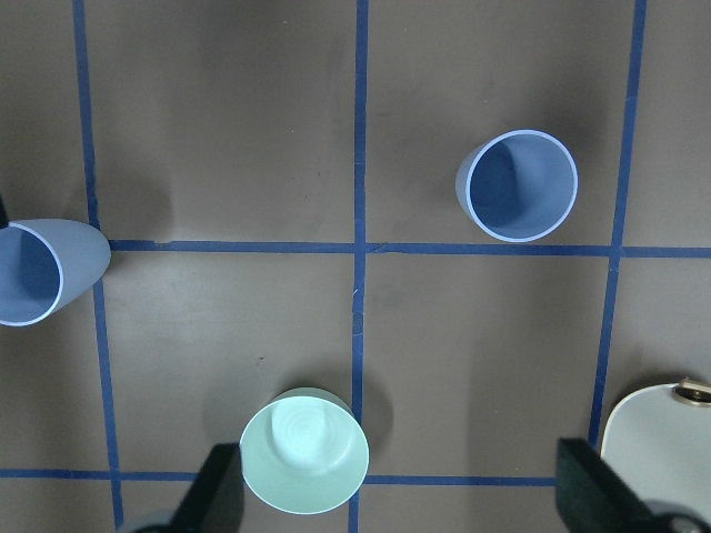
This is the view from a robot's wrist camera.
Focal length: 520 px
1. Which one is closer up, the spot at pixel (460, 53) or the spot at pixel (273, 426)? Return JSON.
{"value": "spot at pixel (460, 53)"}
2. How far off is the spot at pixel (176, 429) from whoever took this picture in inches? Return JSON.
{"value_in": 20.2}
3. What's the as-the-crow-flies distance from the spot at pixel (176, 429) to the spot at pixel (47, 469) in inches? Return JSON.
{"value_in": 5.7}
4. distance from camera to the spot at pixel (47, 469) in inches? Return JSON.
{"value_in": 20.6}
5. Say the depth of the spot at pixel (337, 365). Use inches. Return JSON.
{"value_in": 19.6}
